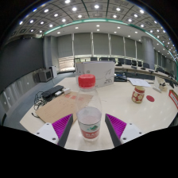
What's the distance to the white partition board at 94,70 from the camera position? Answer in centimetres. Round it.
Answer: 51 centimetres.
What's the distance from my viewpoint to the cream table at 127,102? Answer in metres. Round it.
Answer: 0.40 metres.
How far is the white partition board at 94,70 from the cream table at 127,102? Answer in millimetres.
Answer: 331 millimetres.
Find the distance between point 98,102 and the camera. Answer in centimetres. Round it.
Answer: 14 centimetres.
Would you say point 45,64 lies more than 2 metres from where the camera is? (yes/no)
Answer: Yes.
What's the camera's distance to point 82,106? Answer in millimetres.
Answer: 135 millimetres.
